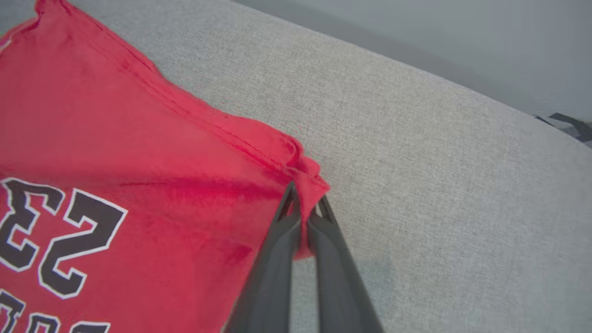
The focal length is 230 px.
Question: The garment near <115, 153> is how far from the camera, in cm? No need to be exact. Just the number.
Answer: 16

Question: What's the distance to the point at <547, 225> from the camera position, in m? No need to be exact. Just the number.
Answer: 0.20

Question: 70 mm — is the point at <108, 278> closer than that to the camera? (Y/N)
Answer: N

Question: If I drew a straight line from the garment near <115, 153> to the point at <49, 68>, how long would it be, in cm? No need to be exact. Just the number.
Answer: 11

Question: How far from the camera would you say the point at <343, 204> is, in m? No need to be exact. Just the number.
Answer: 0.18

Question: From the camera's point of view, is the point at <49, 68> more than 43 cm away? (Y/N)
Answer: N

